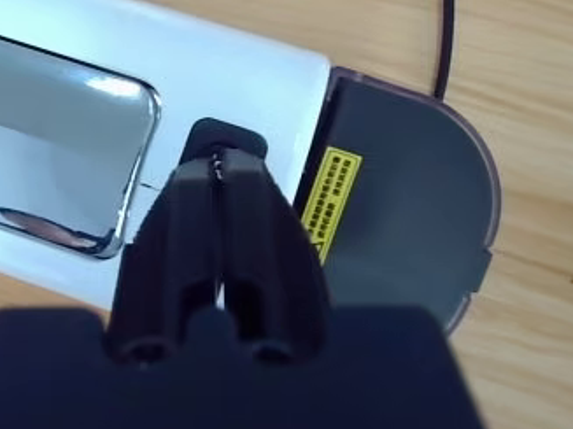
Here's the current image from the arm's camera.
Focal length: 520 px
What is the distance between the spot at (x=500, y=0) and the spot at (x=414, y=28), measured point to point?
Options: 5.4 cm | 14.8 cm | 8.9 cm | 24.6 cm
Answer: 5.4 cm
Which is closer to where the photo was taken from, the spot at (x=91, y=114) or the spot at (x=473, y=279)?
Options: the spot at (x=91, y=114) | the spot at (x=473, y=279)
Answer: the spot at (x=91, y=114)
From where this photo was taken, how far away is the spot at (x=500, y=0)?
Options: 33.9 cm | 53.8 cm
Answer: 33.9 cm
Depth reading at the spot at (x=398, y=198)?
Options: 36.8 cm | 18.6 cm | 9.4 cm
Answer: 18.6 cm
